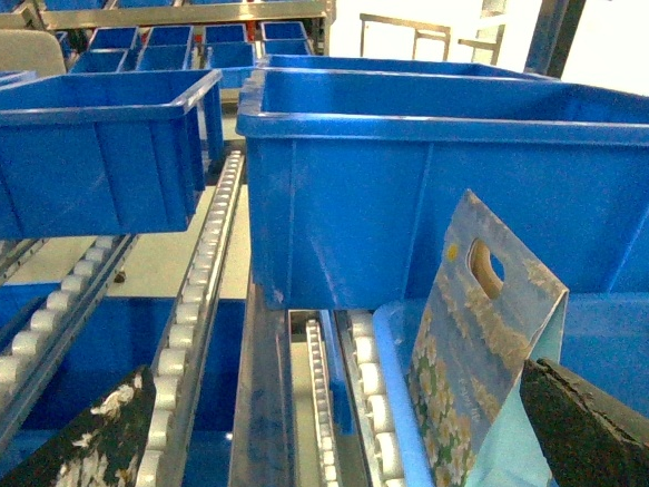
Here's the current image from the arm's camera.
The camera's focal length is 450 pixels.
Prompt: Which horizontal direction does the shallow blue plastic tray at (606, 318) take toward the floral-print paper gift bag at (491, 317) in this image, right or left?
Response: left

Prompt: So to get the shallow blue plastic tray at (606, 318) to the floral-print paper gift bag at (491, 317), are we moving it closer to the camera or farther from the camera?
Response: closer

